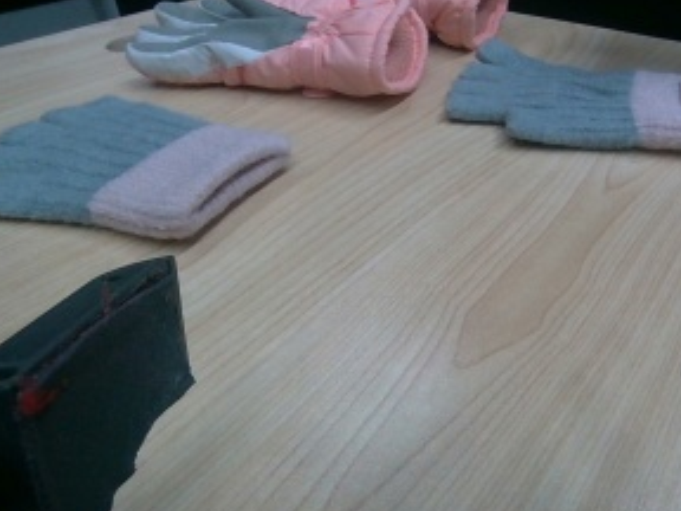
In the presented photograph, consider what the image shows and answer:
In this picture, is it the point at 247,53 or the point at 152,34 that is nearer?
the point at 247,53

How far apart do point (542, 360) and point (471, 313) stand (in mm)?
29

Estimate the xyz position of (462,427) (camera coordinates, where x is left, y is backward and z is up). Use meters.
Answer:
(-0.034, -0.139, -0.048)

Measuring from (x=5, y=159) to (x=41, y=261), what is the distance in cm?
8.9

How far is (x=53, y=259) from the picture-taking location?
21.5cm

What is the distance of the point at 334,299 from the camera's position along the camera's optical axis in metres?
0.184

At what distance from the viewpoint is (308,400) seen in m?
0.151

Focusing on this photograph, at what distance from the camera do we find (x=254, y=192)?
0.799 feet

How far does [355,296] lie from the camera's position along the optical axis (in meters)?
0.184

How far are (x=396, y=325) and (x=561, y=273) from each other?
0.067 metres

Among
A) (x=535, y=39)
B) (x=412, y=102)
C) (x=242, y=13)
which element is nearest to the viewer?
(x=412, y=102)

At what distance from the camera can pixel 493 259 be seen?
19.3 centimetres

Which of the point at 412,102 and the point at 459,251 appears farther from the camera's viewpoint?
the point at 412,102

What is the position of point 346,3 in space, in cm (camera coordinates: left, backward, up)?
(-0.5, -34.5, 16.8)

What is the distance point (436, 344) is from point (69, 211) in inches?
6.54

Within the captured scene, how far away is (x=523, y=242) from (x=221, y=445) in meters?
0.133

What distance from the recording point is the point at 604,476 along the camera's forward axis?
0.124 m

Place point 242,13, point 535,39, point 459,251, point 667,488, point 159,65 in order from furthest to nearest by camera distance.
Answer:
point 535,39 > point 242,13 > point 159,65 > point 459,251 > point 667,488

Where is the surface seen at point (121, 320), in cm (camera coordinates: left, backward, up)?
(3.1, -7.6, -0.9)

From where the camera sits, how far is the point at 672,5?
1.347 feet

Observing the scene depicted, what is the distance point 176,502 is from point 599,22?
509 millimetres

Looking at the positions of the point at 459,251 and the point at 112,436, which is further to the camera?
the point at 459,251

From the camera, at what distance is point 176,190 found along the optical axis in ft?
0.721
